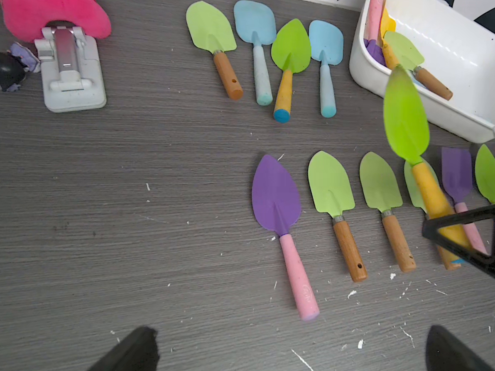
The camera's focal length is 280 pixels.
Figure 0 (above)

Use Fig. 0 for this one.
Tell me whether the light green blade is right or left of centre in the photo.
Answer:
right
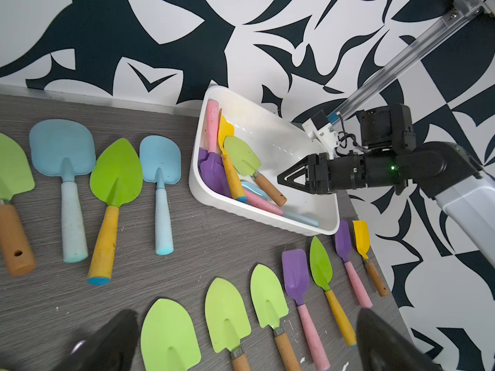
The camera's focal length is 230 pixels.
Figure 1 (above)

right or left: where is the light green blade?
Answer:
left
